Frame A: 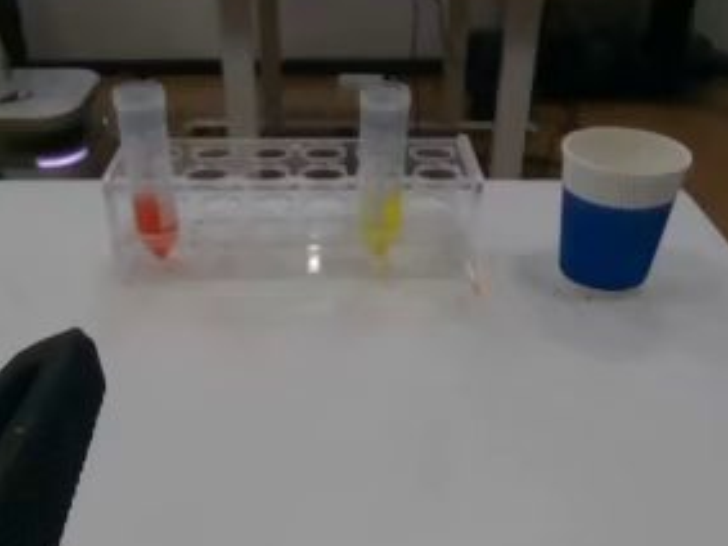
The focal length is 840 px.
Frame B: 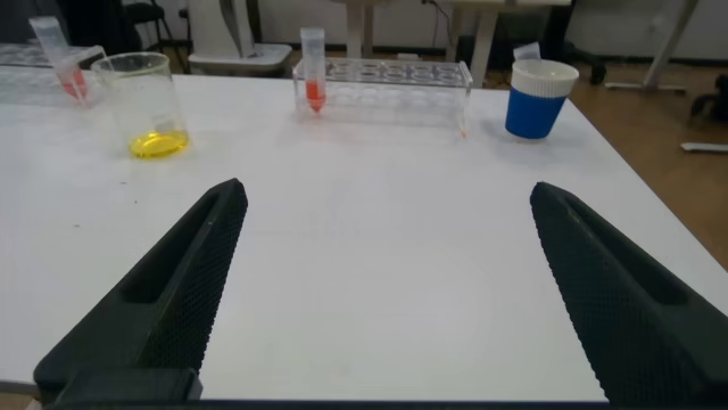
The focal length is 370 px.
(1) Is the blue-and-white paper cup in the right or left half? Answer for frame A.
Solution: right
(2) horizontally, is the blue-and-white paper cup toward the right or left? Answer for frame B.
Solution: right
